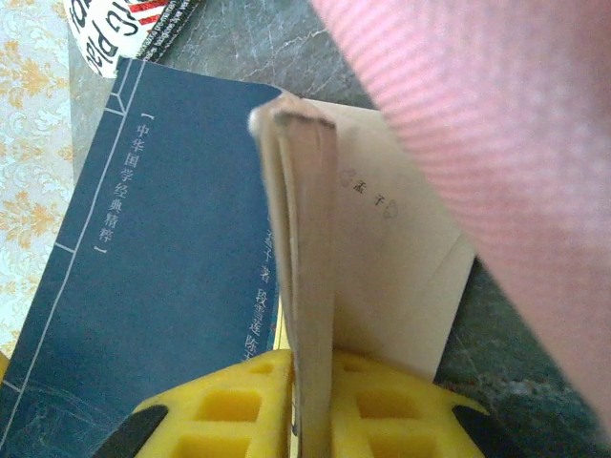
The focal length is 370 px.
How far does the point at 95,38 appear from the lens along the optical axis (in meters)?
0.148

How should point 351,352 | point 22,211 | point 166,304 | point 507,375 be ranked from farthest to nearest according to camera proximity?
point 22,211 → point 166,304 → point 351,352 → point 507,375

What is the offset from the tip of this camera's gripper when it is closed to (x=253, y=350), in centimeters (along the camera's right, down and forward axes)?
(-1.6, 0.0, 1.1)

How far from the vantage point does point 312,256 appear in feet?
0.203

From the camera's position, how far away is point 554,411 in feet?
0.200

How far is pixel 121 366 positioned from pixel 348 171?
9.6 centimetres

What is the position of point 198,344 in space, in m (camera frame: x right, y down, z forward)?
(-0.034, 0.036, 0.112)

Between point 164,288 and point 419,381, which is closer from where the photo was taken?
point 419,381

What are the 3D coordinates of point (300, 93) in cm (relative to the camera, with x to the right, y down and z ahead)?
(-0.2, -3.6, 10.1)

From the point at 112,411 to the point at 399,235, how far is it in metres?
0.108

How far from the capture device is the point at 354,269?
84 millimetres

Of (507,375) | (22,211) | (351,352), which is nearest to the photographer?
(507,375)

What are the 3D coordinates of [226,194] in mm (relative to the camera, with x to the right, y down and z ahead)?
(-24, -9, 110)

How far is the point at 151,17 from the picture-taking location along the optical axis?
135 millimetres

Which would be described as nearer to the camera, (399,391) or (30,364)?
(399,391)

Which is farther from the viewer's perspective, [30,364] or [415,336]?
[30,364]

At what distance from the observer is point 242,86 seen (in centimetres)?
11.2

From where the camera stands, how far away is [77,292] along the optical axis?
4.76 inches

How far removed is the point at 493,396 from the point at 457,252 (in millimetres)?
27

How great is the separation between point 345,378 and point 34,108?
1.426 ft

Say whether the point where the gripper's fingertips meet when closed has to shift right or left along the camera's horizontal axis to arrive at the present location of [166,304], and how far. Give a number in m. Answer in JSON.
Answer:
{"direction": "left", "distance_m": 0.045}

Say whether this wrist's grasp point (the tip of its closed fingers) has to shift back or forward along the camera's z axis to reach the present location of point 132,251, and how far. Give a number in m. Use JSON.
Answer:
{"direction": "forward", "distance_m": 0.024}

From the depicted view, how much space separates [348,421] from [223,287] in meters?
0.060

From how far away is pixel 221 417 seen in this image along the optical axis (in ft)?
0.235

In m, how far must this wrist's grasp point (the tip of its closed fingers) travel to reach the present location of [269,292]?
0.023

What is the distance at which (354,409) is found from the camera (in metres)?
0.063

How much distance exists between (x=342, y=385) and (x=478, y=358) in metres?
0.026
